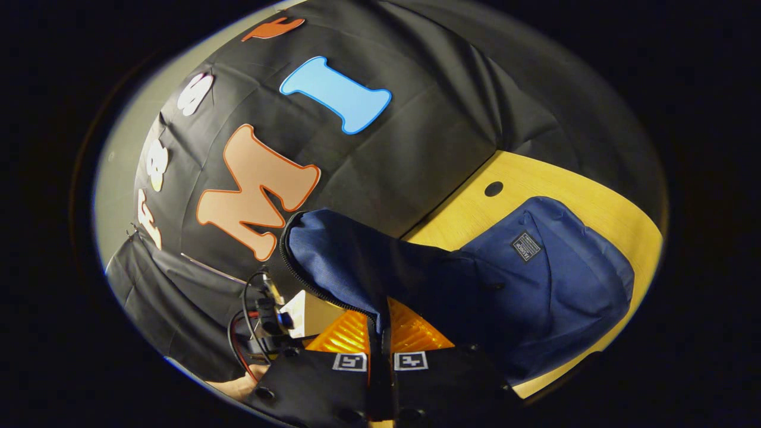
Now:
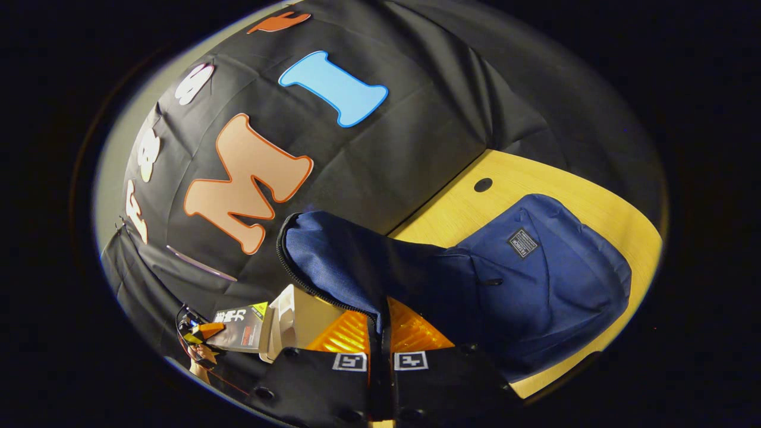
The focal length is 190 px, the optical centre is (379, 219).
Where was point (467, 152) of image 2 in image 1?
[476, 154]
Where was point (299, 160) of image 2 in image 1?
[306, 169]
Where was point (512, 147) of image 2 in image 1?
[523, 148]
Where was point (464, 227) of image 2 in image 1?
[474, 233]
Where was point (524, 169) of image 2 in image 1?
[534, 171]
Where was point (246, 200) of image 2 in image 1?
[256, 209]
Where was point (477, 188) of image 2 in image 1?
[487, 192]
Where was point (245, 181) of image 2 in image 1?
[254, 191]
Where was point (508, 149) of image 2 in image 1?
[518, 150]
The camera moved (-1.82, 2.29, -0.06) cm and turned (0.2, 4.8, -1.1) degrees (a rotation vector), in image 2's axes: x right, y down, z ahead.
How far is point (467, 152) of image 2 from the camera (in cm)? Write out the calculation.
In image 1: (476, 154)
Lens distortion: too large to triangulate
Depth by eye ≈ 54.1 cm
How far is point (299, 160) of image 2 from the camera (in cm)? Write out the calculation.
In image 1: (306, 169)
Lens distortion: too large to triangulate
Depth by eye ≈ 45.7 cm
